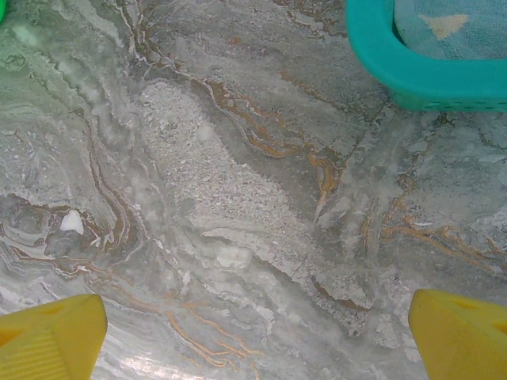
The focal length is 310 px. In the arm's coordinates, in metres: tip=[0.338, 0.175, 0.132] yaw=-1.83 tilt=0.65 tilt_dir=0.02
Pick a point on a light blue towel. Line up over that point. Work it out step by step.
Light blue towel: pixel (451, 29)
Where the gripper would land: (293, 273)
Error right in the image ≈ 0.098 m
Error up in the image ≈ 0.136 m
Image right, in the arm's axes = (cos(yaw), sin(yaw)) = (cos(-1.83), sin(-1.83)) = (-0.256, -0.967)
Image up, in the arm's axes = (-sin(yaw), cos(yaw)) = (0.967, -0.256)
Move = error right × image right + error up × image up = 0.098 × (-0.256, -0.967) + 0.136 × (0.967, -0.256) = (0.106, -0.130) m
Goal = tip + move = (0.338, 0.175) + (0.106, -0.130) = (0.444, 0.045) m
Distance to move = √(0.106² + (-0.130)²) = 0.168 m
Lined up to begin with (within 0.02 m)? 0.168 ≥ 0.02, so no
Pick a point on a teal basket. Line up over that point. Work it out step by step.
Teal basket: pixel (423, 83)
Where the gripper would land: (293, 273)
Error right in the image ≈ 0.056 m
Error up in the image ≈ 0.071 m
Image right, in the arm's axes = (cos(yaw), sin(yaw)) = (cos(-1.83), sin(-1.83)) = (-0.256, -0.967)
Image up, in the arm's axes = (-sin(yaw), cos(yaw)) = (0.967, -0.256)
Move = error right × image right + error up × image up = 0.056 × (-0.256, -0.967) + 0.071 × (0.967, -0.256) = (0.054, -0.072) m
Goal = tip + move = (0.338, 0.175) + (0.054, -0.072) = (0.392, 0.103) m
Distance to move = √(0.054² + (-0.072)²) = 0.090 m
Lined up to begin with (within 0.02 m)? 0.090 ≥ 0.02, so no
